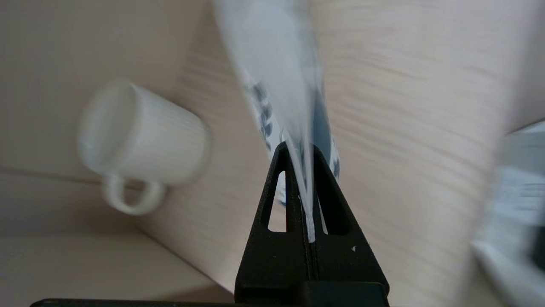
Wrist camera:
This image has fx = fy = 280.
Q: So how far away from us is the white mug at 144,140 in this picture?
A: Approximately 262 millimeters.
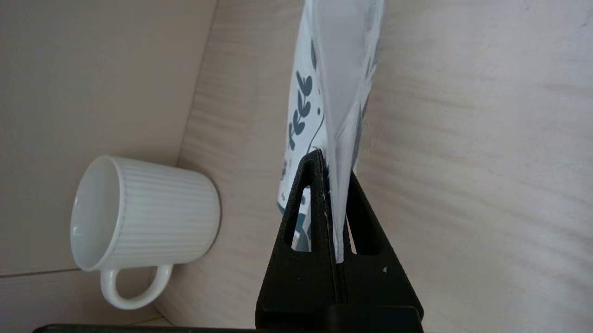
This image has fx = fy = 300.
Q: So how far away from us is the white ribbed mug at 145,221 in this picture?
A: Approximately 241 millimeters.
